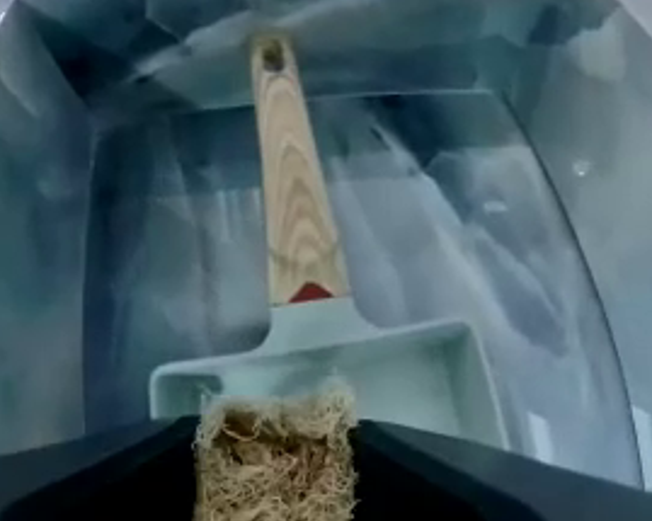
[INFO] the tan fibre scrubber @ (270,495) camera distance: 8.7 cm
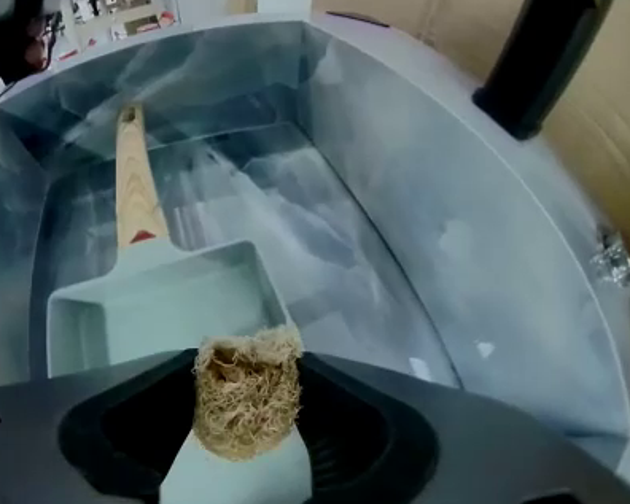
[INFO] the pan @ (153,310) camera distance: 14.9 cm
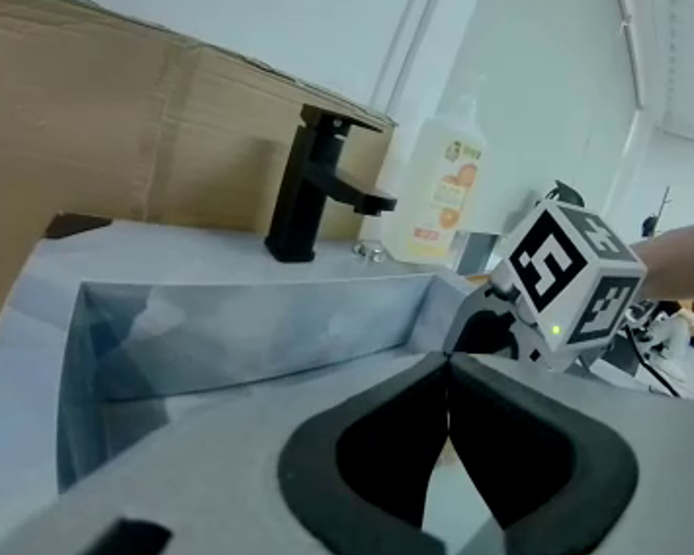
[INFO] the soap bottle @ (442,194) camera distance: 38.1 cm
